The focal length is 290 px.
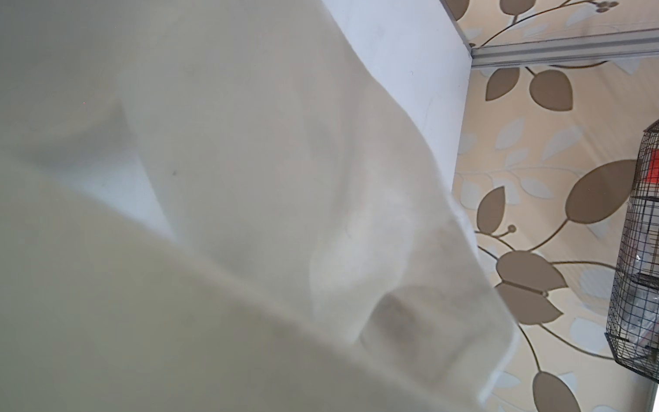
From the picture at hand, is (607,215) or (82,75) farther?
(607,215)

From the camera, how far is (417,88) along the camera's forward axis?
16.13 inches

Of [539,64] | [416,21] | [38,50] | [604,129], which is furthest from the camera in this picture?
[539,64]

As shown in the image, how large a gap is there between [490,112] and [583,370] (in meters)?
0.536

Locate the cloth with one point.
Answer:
(212,164)

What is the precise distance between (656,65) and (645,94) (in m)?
0.048

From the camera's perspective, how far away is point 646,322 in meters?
0.382

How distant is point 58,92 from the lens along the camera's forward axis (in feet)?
0.466

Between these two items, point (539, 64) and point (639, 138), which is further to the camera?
point (539, 64)

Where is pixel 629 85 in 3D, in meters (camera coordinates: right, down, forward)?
(0.559, -0.212, 0.482)

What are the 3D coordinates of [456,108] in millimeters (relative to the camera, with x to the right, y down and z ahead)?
(250, -179, 545)

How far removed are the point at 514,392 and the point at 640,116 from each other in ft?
1.905

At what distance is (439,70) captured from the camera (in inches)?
18.07

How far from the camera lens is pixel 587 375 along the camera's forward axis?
1.751ft

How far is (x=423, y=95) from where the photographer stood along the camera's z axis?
16.87 inches

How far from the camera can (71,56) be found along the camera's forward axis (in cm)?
14.3

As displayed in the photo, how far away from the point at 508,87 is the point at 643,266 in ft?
1.334

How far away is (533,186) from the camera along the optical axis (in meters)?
0.585
